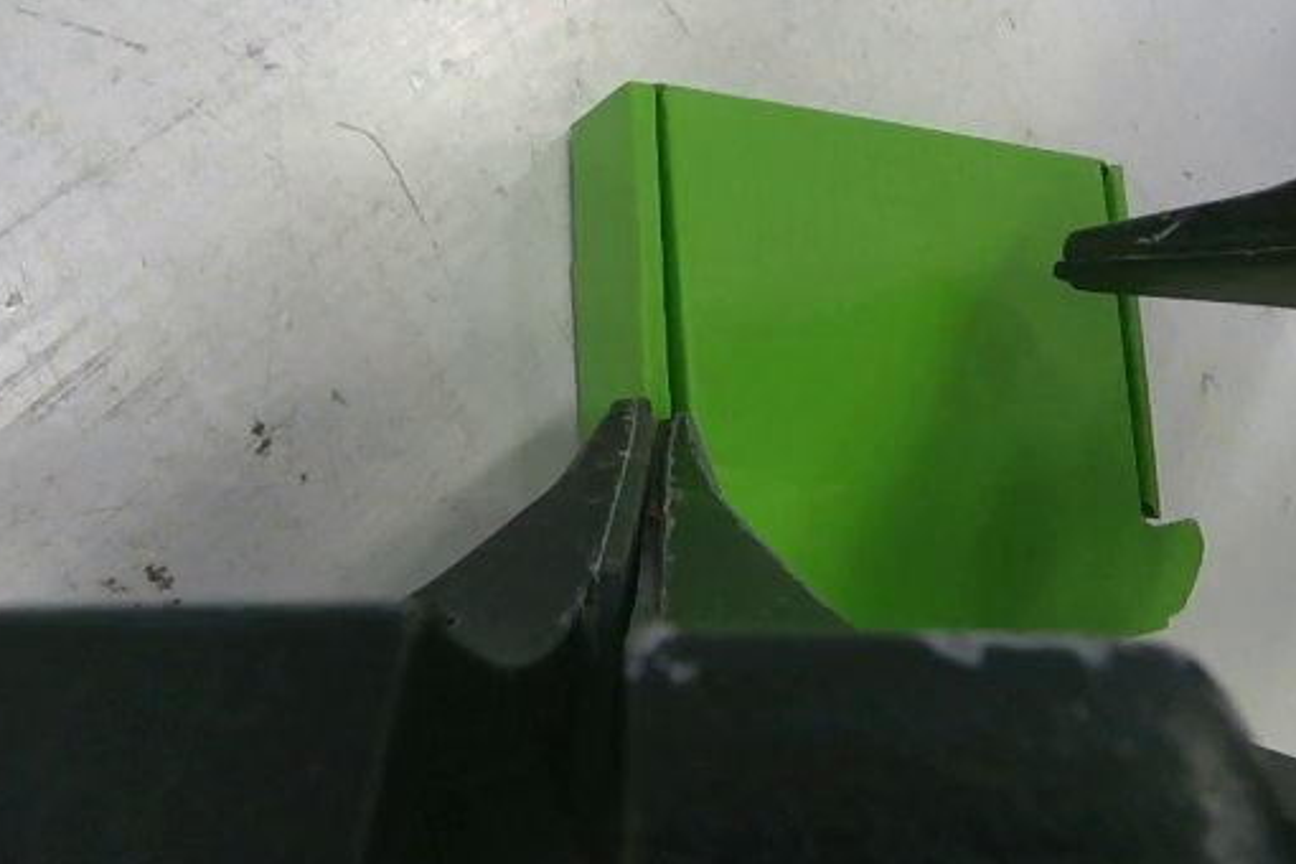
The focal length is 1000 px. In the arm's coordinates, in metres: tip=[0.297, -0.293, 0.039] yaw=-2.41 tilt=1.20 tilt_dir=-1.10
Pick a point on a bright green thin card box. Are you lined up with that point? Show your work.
Bright green thin card box: at (819, 283)
Where the gripper would land if lowered vertically: (573, 443)
Offset right in the picture: about 0.030 m
Offset up in the picture: about 0.026 m
Picture right, in the arm's axes = (cos(yaw), sin(yaw)) = (cos(-2.41), sin(-2.41)) = (-0.744, -0.668)
Picture up, in the arm's axes = (-sin(yaw), cos(yaw)) = (0.668, -0.744)
Move = offset right * picture right + offset up * picture up = 0.030 * (-0.744, -0.668) + 0.026 * (0.668, -0.744) = (-0.005, -0.039) m
Goal = tip + move = (0.297, -0.293) + (-0.005, -0.039) = (0.292, -0.332) m
Length of the move = sqrt((-0.005)^2 + (-0.039)^2) = 0.039 m
Lined up (within 0.02 m)? 0.039 >= 0.02, so no
